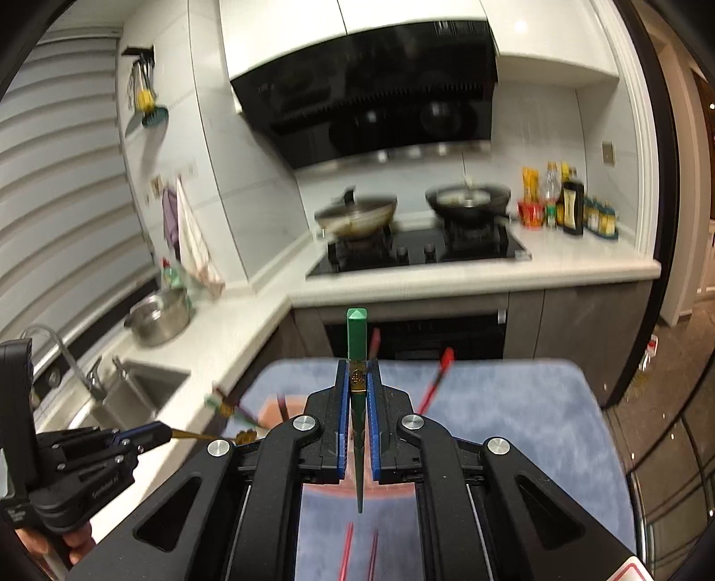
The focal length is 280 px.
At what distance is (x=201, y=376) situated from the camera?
56.1 centimetres

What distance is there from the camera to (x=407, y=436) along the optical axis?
0.07m

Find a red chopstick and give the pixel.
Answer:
(346, 554)

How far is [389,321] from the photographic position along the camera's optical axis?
85.3 centimetres

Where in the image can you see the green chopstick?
[356, 331]

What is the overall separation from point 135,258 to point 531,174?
1.72m

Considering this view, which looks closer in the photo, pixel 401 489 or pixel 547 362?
pixel 401 489

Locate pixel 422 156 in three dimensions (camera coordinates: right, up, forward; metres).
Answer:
(0.281, 0.637, 1.083)

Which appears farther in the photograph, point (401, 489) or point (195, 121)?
point (195, 121)

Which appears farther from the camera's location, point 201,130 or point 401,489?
point 201,130

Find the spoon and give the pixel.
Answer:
(201,435)

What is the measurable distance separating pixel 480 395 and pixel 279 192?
1.08m

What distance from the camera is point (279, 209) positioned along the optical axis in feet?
3.64

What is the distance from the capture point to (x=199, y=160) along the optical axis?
693mm

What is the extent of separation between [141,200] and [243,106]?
0.55 m

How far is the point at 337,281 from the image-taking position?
86.8cm

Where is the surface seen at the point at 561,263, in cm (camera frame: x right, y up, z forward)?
(61.3, 11.1, 67.2)

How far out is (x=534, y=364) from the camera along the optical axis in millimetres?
460

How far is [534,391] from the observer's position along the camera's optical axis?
0.40m

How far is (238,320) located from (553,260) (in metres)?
0.99
